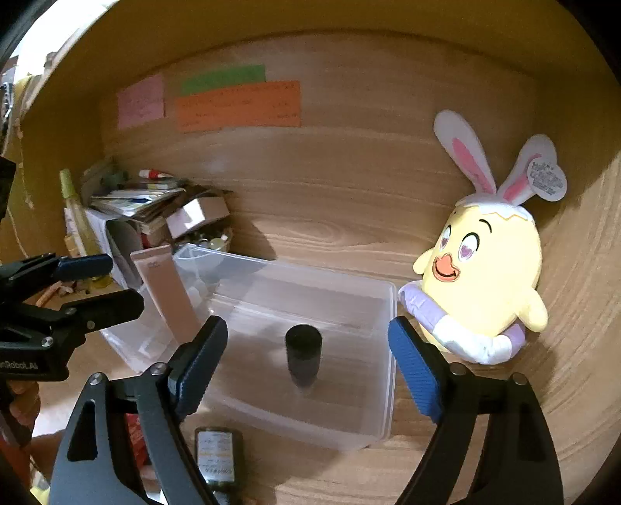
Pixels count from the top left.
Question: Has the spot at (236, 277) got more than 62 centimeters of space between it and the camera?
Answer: No

